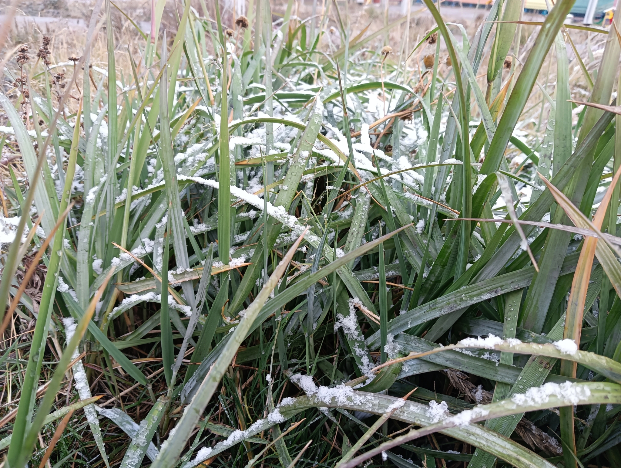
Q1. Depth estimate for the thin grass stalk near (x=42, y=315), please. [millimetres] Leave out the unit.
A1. 317

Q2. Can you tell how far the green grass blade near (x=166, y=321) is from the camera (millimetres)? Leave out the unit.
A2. 370

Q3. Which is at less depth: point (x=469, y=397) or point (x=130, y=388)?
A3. point (x=469, y=397)

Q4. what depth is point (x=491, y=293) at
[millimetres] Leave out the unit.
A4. 371

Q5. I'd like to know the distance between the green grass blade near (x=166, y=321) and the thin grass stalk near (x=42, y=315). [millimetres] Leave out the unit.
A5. 91

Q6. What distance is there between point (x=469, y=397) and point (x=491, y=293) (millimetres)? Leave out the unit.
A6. 92

